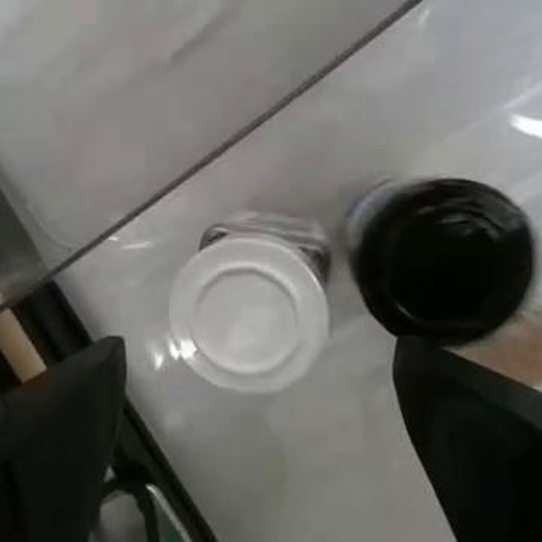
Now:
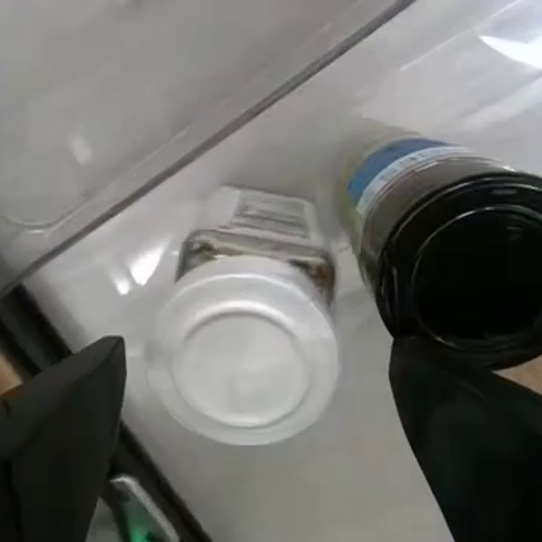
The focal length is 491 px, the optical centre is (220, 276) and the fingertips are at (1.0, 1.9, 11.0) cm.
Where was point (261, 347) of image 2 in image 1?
[262, 301]
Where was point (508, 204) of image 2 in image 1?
[463, 201]
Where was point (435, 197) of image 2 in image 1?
[404, 198]
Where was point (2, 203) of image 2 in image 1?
[51, 221]
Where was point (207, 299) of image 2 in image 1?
[217, 260]
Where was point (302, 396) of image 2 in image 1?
[296, 342]
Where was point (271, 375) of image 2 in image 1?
[270, 326]
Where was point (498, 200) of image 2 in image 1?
[455, 198]
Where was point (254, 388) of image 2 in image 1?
[256, 338]
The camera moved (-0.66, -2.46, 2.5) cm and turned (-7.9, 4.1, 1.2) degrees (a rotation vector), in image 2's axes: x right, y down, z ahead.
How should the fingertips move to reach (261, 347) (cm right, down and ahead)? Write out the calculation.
In image 1: (262, 301)
Lens distortion: small
Without the rotation = (262, 301) rotated by (7.9, -4.1, -1.2) degrees = (227, 233)
Parallax in y = 233 - 347 = -114 px
Pixels from centre = 233 - 276 = -43 px
Depth = (focal length * move down - pixels from centre * move ahead) / parallax = (491 * (-2.46) - (-43) * 2.5) / (-114) = (-1207.86 - (-107.5)) / (-114) = -1100.36 / (-114) = 9.7 cm
Right of the camera = (x - centre x) * depth / focal length = (261 - 220) * 9.7 / 491 = 0.8 cm
Down from the camera = (y - centre y) * depth / focal length = (347 - 276) * 9.7 / 491 = 1.4 cm
From the fingertips = (right, down, depth) - fingertips = (0.8, 1.4, 9.7) - (1.0, 1.9, 11.0) = (-0.2, -0.5, -1.3) cm
If I closed now, would that point be between the fingertips? yes
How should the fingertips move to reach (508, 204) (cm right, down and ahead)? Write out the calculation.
In image 1: (463, 201)
Lens distortion: small
Without the rotation = (463, 201) rotated by (7.9, -4.1, -1.2) degrees = (425, 129)
Parallax in x = 425 - 508 = -83 px
Pixels from centre = 425 - 220 = 205 px
Depth = (focal length * move right - pixels from centre * move ahead) / parallax = (491 * (-0.66) - 205 * 2.5) / (-83) = (-324.06 - 512.5) / (-83) = -836.56 / (-83) = 10.1 cm
Right of the camera = (x - centre x) * depth / focal length = (508 - 220) * 10.1 / 491 = 5.9 cm
Down from the camera = (y - centre y) * depth / focal length = (204 - 276) * 10.1 / 491 = -1.5 cm
From the fingertips = (right, down, depth) - fingertips = (5.9, -1.5, 10.1) - (1.0, 1.9, 11.0) = (4.9, -3.4, -0.9) cm
If I closed now, would that point be between the fingertips? no
